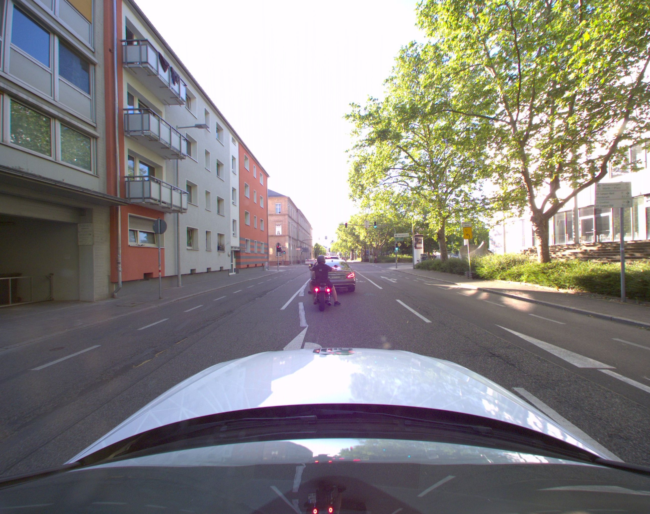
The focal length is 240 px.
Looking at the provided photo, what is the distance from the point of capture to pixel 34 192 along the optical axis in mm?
7115

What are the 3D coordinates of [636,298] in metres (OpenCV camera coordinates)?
(8.94, 1.23, 7.08)

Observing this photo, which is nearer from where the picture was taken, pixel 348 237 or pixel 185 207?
pixel 185 207

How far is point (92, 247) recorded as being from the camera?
889cm

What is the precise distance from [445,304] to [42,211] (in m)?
13.3

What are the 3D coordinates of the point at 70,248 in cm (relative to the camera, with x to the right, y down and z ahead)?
(-969, -27, 908)

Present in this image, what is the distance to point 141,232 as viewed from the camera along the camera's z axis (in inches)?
450

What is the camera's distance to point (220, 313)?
7146mm

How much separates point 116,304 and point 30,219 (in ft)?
15.6

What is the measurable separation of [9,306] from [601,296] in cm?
1928

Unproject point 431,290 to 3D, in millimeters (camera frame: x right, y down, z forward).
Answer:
(4604, 1539, 10985)

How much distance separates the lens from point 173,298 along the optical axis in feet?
32.5

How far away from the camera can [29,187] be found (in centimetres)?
677

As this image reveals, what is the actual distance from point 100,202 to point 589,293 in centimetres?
1730

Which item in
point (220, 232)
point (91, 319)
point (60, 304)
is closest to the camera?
point (91, 319)

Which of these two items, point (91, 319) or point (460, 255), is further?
point (460, 255)

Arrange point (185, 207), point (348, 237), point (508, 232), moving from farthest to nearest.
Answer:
point (348, 237) > point (508, 232) > point (185, 207)

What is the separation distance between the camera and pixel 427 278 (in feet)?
57.3

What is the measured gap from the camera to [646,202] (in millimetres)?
16960

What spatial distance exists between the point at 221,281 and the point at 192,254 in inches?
105

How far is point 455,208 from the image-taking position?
20.7 m

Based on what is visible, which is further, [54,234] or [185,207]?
[185,207]

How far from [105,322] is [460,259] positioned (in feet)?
60.0
